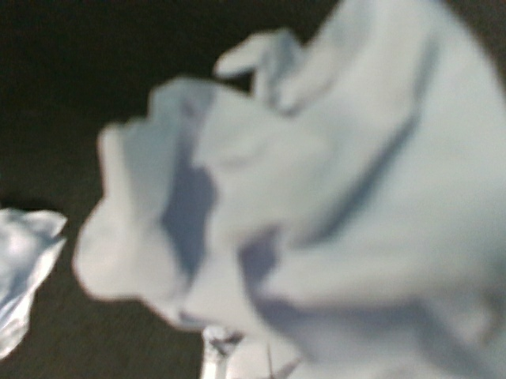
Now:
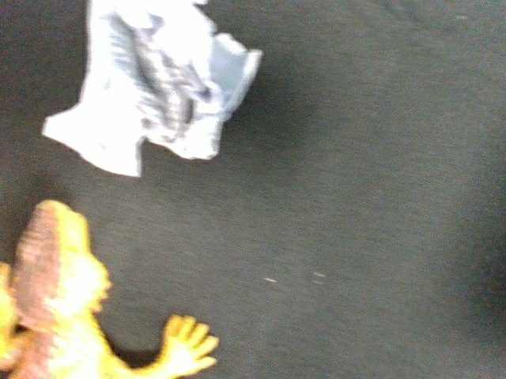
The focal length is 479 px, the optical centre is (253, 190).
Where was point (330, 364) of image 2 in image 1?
out of view
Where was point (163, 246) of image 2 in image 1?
out of view
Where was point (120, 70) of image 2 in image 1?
out of view
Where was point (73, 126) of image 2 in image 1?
out of view
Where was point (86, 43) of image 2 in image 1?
out of view
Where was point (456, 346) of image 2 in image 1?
out of view
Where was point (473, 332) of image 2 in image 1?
out of view
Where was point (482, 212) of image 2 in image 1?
out of view
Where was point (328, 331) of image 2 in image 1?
out of view
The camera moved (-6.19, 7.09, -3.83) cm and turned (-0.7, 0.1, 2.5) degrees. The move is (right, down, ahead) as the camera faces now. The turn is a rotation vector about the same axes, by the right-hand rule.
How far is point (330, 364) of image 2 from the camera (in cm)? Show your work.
In image 1: out of view, so can't triangulate
Depth by eye ≈ 21.2 cm
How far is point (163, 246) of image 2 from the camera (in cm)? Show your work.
In image 1: out of view, so can't triangulate
Depth by eye ≈ 21.4 cm
